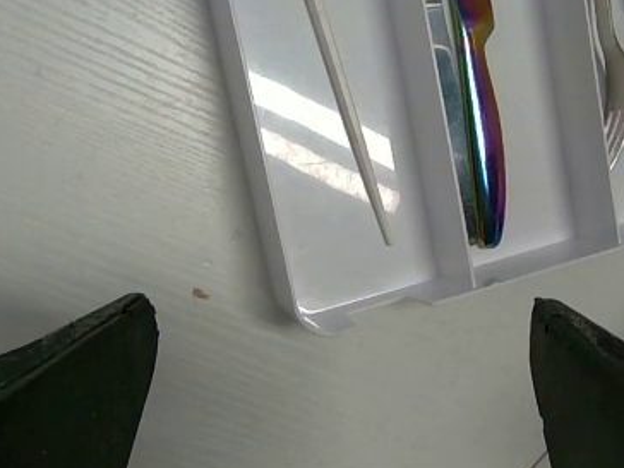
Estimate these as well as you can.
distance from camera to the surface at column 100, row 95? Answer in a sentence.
The surface at column 100, row 95 lies at roughly 271 millimetres from the camera.
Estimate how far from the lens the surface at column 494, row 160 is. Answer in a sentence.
The surface at column 494, row 160 is at a depth of 313 millimetres.
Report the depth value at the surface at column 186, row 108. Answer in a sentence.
The photo places the surface at column 186, row 108 at a depth of 280 millimetres.
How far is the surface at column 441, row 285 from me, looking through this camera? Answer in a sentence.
From the viewpoint of this photo, the surface at column 441, row 285 is 307 millimetres away.
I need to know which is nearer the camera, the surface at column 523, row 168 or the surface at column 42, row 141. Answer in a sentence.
Comparing how far the surface at column 523, row 168 and the surface at column 42, row 141 are from the camera, the nearer is the surface at column 42, row 141.
